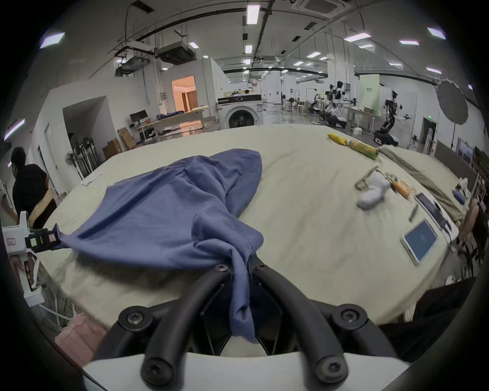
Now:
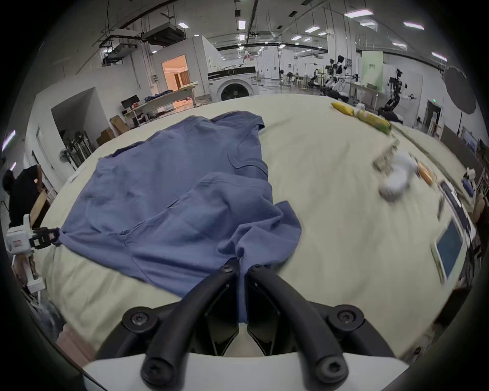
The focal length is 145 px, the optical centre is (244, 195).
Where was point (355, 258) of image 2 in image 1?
[337, 242]
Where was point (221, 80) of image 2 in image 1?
[229, 105]
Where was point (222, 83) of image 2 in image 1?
[230, 109]
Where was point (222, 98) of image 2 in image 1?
[230, 123]
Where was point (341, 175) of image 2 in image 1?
[329, 194]
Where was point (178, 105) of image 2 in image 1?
[184, 124]
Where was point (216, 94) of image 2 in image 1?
[224, 120]
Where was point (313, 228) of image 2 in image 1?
[309, 225]
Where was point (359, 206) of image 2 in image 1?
[340, 213]
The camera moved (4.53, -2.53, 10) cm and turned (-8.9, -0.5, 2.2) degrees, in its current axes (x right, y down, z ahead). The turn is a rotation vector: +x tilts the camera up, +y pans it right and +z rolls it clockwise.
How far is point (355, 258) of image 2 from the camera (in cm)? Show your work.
Match in image 1: (337, 242)
Lens distortion: too large to triangulate
Depth by eye ~ 11.6 cm
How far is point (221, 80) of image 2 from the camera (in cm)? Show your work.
Match in image 1: (229, 105)
Lens distortion: too large to triangulate
Depth by eye ~ 137.3 cm
